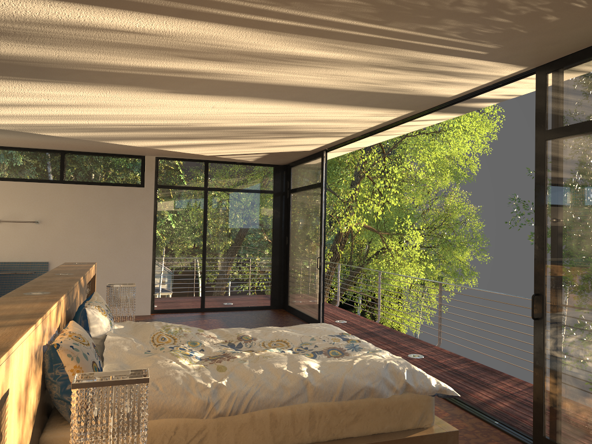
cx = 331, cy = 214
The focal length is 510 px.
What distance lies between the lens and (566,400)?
10.1 feet

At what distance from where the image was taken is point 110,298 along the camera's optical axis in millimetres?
4517

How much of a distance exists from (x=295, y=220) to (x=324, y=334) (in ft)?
14.8

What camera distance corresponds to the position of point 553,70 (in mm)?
3230

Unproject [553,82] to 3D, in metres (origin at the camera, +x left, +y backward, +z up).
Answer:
(-1.40, -3.23, 0.84)

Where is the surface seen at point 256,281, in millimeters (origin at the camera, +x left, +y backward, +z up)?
(1279, -8661, -1134)

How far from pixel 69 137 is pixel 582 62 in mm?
3551

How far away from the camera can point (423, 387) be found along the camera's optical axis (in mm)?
2918

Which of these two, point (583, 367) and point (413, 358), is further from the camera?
point (413, 358)

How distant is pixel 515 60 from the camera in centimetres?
310

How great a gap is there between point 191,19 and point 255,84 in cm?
107

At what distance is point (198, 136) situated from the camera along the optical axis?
4.50 meters

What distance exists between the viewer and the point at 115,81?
8.16ft

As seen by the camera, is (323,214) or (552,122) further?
(323,214)

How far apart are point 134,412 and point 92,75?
150 cm

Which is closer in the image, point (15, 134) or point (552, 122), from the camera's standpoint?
point (552, 122)

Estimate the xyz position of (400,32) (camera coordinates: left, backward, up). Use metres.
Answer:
(-0.31, -2.27, 0.81)

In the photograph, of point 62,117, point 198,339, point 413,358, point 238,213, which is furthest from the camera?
point 238,213

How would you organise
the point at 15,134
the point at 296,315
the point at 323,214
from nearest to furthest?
the point at 15,134 < the point at 323,214 < the point at 296,315

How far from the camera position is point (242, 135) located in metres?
4.80

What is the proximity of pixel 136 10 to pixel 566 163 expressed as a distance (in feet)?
8.35

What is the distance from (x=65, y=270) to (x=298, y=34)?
351 cm

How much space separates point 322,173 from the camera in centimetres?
716
